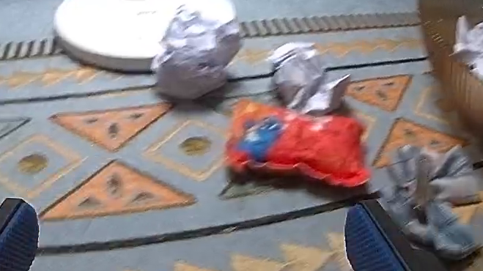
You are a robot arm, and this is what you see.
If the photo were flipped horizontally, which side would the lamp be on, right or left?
Right
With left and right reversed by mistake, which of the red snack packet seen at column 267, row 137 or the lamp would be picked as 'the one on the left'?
The red snack packet
